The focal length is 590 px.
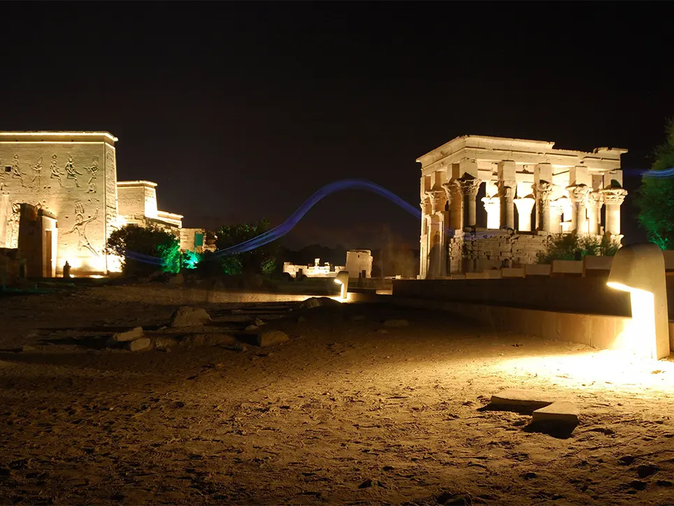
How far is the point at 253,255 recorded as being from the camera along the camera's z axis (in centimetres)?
4605

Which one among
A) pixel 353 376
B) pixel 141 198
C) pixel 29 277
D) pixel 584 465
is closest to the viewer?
pixel 584 465

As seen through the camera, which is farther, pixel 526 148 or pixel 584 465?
pixel 526 148

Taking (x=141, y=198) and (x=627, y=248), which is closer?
(x=627, y=248)

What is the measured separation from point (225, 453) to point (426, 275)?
32441 millimetres

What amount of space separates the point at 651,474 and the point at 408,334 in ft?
27.6

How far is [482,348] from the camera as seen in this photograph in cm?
956

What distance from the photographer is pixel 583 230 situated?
3699 centimetres

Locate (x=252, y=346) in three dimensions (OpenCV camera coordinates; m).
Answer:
(-1.58, 1.75, 11.08)

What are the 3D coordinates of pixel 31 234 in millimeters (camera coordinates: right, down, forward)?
(-16501, -1002, 32096)

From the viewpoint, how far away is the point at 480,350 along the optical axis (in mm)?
9338

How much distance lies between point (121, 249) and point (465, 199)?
2417 cm

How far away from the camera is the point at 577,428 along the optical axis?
4272 mm

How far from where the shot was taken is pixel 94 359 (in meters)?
10.5

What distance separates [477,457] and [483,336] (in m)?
7.21

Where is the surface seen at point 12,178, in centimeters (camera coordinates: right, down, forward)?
(-2343, -539, 4293)

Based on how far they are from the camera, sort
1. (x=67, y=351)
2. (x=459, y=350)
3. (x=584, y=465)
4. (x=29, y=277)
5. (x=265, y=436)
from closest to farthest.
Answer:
(x=584, y=465)
(x=265, y=436)
(x=459, y=350)
(x=67, y=351)
(x=29, y=277)

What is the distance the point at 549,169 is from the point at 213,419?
110ft

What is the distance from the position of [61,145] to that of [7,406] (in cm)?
4080

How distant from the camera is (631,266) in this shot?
631 centimetres

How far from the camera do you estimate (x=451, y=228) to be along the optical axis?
34.0m

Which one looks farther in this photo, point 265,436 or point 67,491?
point 265,436

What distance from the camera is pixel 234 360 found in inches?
387
